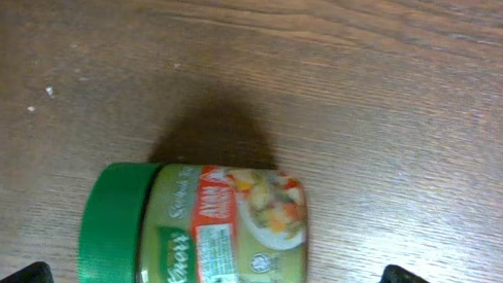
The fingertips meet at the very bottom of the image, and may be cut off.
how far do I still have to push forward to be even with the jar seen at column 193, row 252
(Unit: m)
0.025 meters.
